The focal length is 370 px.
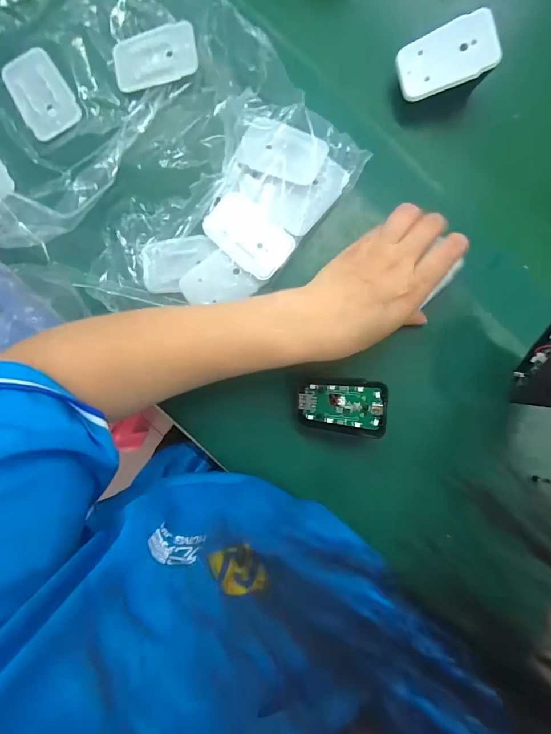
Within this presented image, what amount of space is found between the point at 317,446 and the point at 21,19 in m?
0.426

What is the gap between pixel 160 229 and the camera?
0.312m

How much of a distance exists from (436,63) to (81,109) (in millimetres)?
286

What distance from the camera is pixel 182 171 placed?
0.304 metres

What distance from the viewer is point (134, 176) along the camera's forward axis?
1.005ft

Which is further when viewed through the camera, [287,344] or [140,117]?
[140,117]

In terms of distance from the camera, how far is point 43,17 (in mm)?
306

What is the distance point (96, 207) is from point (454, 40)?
0.306 meters

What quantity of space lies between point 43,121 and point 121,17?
0.107 meters

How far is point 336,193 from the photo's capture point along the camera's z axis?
0.305 metres

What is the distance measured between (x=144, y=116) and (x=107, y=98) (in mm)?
36

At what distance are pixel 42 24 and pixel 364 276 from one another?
34.0cm

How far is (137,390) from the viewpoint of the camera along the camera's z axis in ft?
0.813

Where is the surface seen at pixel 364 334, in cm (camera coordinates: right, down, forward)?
(6.1, -2.2, 25.5)

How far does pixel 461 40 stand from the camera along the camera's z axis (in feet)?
0.915

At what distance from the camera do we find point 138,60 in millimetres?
307

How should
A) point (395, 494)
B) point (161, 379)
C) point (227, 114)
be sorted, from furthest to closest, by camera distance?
point (395, 494) → point (227, 114) → point (161, 379)

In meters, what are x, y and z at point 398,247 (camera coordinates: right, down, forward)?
(0.085, -0.082, 0.256)

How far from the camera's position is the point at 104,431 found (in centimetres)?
23.2

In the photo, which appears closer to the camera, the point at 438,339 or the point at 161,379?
the point at 161,379

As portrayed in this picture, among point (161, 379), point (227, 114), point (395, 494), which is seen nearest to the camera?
point (161, 379)

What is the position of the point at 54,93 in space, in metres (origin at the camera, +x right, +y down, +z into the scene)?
(-0.182, -0.225, 0.308)

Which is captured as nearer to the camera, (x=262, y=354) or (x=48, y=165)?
(x=262, y=354)
